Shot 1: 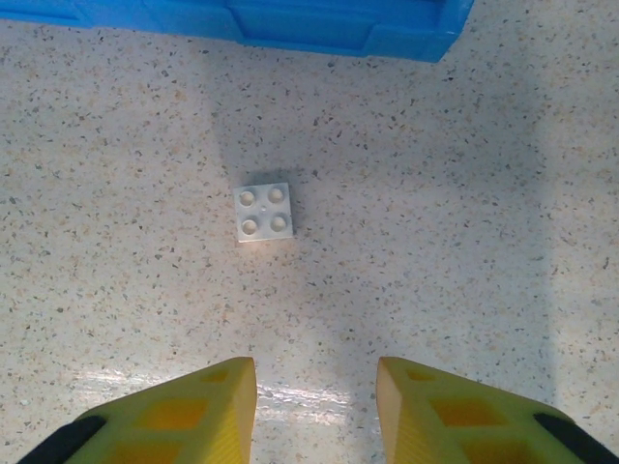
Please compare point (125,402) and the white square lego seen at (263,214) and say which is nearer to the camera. point (125,402)
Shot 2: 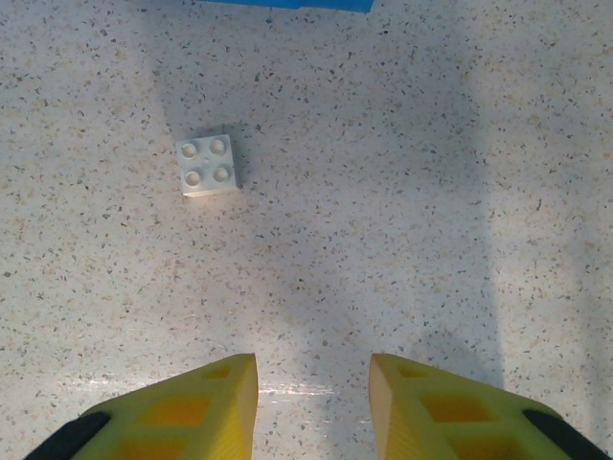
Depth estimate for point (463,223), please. 246 mm
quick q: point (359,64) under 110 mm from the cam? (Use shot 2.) no
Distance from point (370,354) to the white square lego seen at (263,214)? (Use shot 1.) 110 mm
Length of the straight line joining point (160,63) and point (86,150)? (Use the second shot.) 71 mm
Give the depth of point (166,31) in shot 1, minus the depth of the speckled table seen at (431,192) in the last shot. -36 mm
